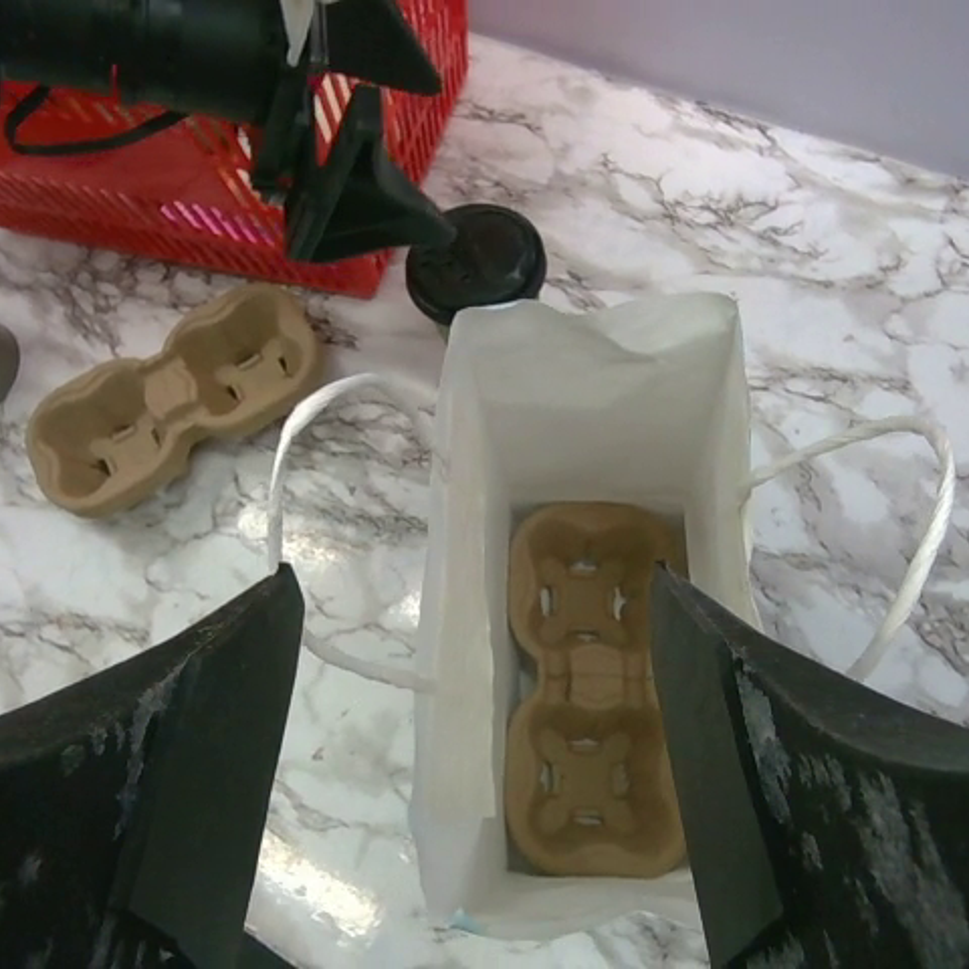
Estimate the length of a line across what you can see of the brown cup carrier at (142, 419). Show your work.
Physical span: about 21.5 cm
Edge pixels: (38, 479), (308, 325)
Span in pixels = sqrt((308 - 38)^2 + (479 - 325)^2) = 311 px
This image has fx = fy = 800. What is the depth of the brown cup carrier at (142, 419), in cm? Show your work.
Depth = focal length * physical span / span in pixels = 800 * 21.5 / 311 = 55.3 cm
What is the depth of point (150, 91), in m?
0.31
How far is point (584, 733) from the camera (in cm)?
47.5
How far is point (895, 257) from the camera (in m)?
0.59
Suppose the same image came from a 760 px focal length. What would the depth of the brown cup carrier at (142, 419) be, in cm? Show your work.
Depth = focal length * physical span / span in pixels = 760 * 21.5 / 311 = 52.5 cm
